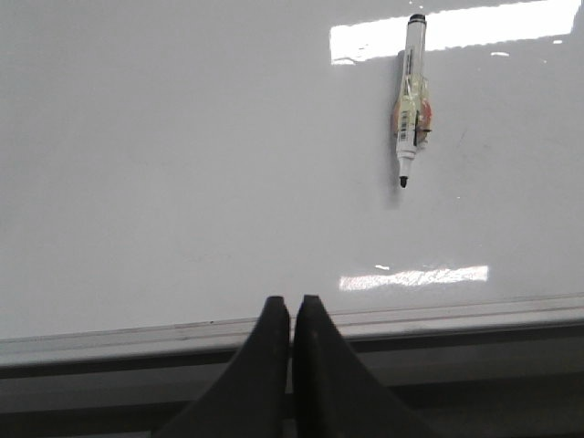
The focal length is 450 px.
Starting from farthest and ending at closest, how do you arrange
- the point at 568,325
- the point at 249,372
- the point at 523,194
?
the point at 523,194
the point at 568,325
the point at 249,372

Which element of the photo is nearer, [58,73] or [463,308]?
[463,308]

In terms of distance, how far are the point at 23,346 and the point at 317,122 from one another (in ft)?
0.901

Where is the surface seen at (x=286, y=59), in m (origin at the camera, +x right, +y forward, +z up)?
(-0.005, 0.379, 0.119)

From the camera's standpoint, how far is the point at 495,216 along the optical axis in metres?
0.339

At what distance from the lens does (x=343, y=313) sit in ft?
1.072

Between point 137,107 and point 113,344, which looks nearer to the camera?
point 113,344

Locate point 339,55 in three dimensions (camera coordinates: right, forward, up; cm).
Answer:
(4.0, 37.8, 12.2)

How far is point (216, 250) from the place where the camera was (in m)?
0.341

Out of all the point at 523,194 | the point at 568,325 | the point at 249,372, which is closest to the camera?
the point at 249,372

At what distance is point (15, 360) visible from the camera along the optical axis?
0.324 metres

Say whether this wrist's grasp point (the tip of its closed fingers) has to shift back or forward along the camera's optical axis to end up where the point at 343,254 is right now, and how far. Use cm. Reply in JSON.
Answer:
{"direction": "forward", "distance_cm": 22.0}

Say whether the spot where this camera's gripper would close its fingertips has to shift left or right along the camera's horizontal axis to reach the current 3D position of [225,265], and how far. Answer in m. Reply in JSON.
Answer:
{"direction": "left", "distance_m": 0.050}

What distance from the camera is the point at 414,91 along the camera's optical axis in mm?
341

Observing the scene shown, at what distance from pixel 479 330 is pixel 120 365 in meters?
0.260

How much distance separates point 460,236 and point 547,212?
68 mm

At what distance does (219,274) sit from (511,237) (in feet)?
0.716

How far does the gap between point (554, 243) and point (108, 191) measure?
1.116 ft

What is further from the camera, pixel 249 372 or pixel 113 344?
pixel 113 344

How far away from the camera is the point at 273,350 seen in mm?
85

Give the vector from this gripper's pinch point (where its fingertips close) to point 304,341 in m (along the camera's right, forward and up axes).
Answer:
(0.003, -0.025, 0.004)

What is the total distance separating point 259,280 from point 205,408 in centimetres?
26.9

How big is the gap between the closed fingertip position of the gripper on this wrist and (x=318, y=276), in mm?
219

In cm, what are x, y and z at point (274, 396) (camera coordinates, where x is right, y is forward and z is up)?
(-0.3, 7.1, -3.1)

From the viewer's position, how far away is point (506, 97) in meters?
0.363

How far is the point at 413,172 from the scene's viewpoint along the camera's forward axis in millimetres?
349

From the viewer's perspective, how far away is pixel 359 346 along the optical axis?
32.3 centimetres
